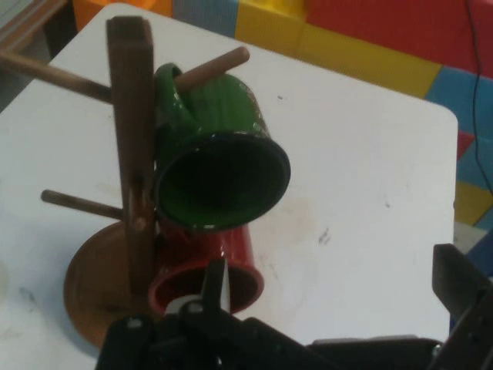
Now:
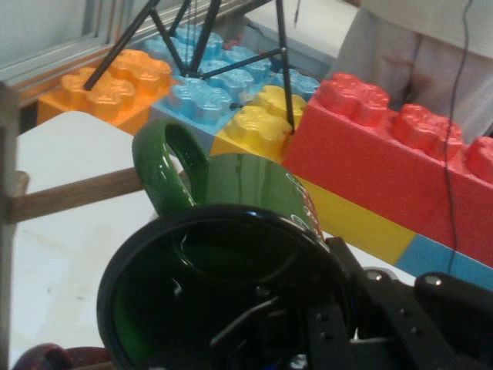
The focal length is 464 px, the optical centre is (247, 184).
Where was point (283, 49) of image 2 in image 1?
out of view
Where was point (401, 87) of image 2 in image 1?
out of view
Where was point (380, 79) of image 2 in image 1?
out of view
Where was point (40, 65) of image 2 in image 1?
out of view
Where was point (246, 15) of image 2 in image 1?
out of view
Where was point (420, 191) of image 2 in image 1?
[443, 23]
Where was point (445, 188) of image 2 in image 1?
[467, 16]
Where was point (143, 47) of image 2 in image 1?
out of view
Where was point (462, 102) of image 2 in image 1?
out of view
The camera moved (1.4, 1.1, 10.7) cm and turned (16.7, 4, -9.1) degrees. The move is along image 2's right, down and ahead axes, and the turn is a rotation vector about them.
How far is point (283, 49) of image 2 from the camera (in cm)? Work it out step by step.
In image 1: out of view, so can't triangulate
Depth by eye ≈ 100.4 cm
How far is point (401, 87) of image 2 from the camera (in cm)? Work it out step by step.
In image 1: out of view, so can't triangulate
Depth by eye ≈ 102.2 cm
